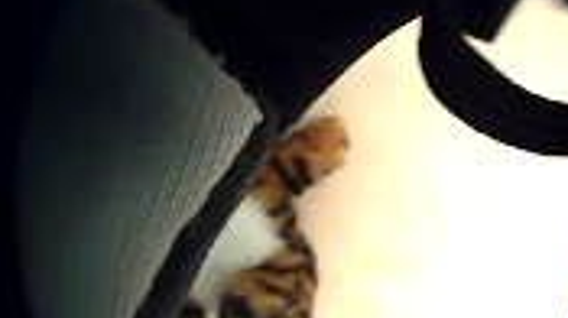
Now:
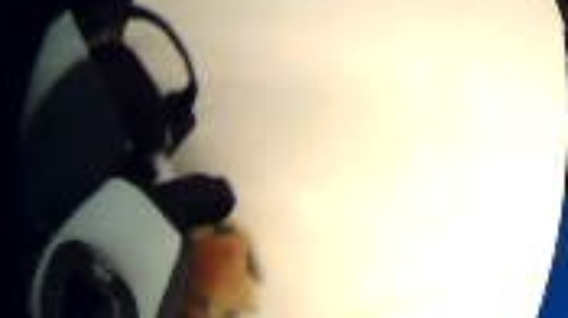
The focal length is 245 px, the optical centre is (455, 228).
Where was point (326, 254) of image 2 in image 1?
[390, 224]
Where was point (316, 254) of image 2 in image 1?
[383, 223]
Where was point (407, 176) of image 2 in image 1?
[456, 169]
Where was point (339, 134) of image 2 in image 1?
[404, 137]
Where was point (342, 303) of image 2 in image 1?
[398, 261]
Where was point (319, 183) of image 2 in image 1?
[388, 172]
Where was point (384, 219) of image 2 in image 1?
[436, 201]
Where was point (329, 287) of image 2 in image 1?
[390, 248]
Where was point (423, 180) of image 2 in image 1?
[470, 172]
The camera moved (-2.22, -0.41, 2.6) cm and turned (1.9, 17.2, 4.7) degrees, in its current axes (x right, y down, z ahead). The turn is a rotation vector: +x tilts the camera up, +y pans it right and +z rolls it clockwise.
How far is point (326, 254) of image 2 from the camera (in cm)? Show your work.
In image 1: (390, 224)
Lens distortion: too large to triangulate
Depth by eye ≈ 9.2 cm
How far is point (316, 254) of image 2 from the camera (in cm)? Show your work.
In image 1: (383, 223)
Lens distortion: too large to triangulate
Depth by eye ≈ 8.9 cm
